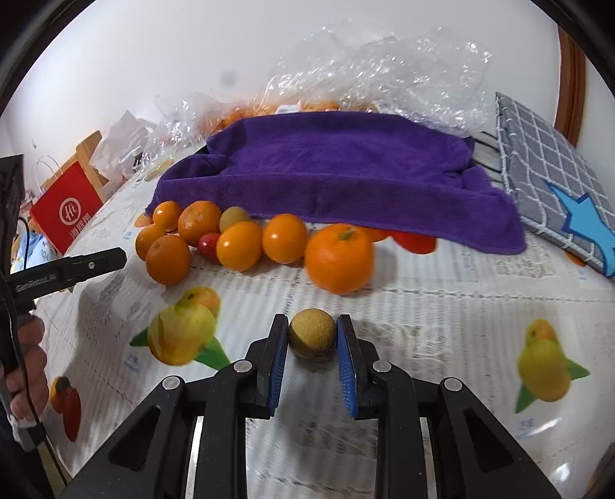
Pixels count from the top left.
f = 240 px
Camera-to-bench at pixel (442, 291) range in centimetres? 13.6
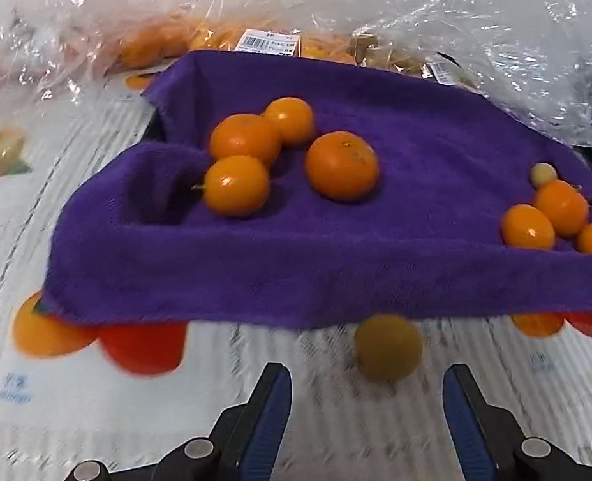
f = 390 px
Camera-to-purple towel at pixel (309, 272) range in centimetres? 15.3
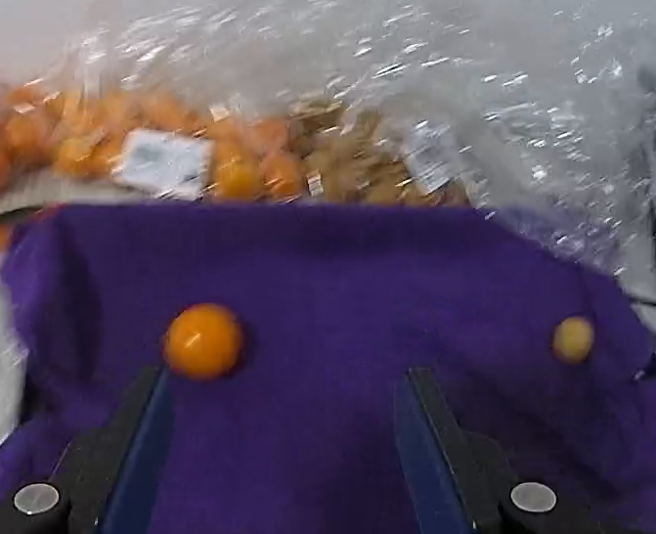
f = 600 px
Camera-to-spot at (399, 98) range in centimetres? 39.1
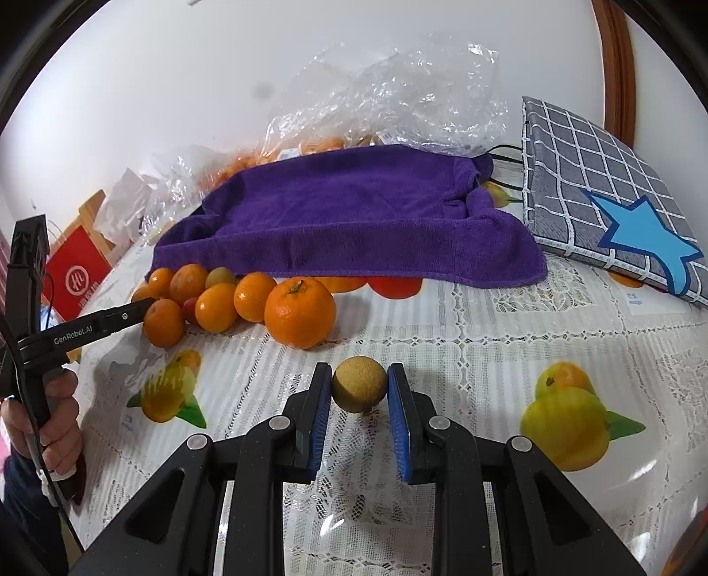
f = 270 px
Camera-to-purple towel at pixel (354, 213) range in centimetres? 25.3
